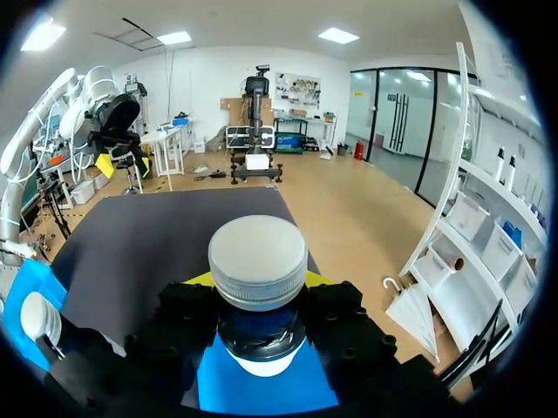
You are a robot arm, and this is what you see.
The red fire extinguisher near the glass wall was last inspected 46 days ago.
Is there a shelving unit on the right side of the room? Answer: Yes, there is a white shelving unit on the right.
Is the spot at (125, 179) nearer to the camera than the spot at (302, 76), or the other way round? Answer: the spot at (125, 179)
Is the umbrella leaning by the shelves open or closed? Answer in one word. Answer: Closed
Which one is closer up, the grey cap located at (258, 260) or the spot at (158, 71)? Answer: the grey cap located at (258, 260)
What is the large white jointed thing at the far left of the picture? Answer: It is a robot arm.
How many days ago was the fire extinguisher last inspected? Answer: It was last inspected 46 days ago.
